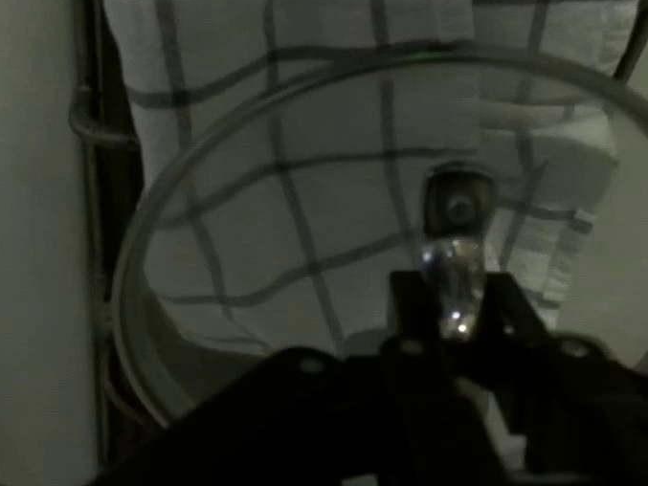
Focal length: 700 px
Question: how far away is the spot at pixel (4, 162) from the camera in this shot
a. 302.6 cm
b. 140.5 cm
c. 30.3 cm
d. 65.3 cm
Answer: c.

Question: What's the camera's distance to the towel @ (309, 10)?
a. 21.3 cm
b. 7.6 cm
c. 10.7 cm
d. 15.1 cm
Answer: a.

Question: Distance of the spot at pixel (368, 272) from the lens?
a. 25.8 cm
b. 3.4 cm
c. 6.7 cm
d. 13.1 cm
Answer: a.

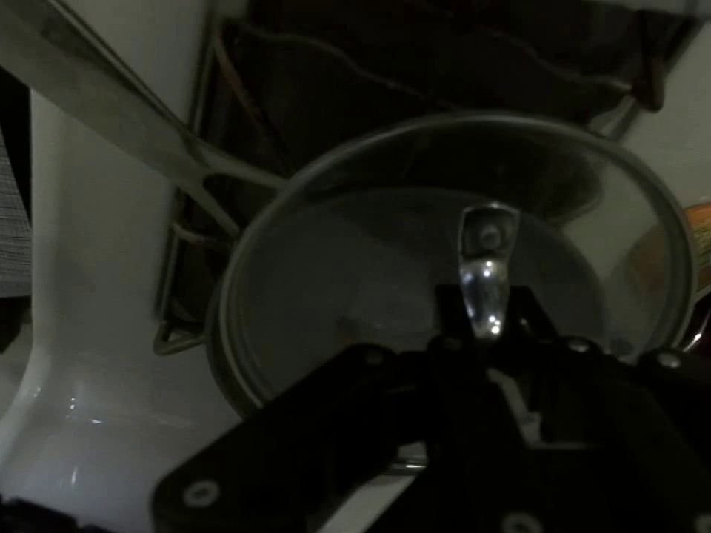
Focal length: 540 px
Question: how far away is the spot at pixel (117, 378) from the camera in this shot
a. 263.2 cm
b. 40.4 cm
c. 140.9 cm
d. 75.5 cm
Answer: b.

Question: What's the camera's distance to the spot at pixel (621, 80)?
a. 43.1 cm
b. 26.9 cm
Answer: b.

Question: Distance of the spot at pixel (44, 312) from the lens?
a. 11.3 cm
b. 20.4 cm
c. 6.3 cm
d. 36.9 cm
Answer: d.

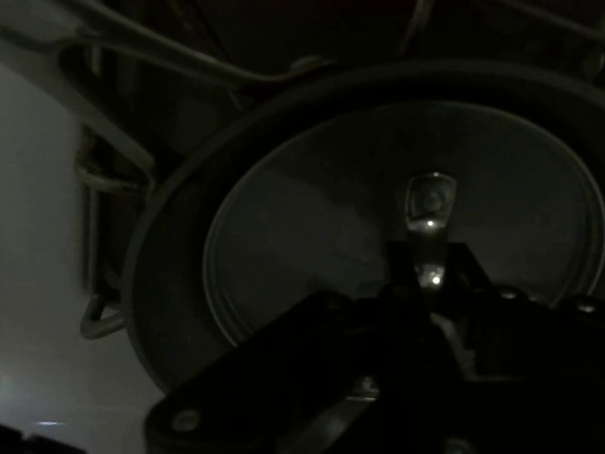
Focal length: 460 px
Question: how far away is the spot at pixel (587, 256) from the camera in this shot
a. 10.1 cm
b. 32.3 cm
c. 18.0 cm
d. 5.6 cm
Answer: c.

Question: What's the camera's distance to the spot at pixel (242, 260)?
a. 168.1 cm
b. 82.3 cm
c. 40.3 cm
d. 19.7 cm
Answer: d.

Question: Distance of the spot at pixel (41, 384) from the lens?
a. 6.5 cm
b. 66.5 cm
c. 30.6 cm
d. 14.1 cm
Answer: c.

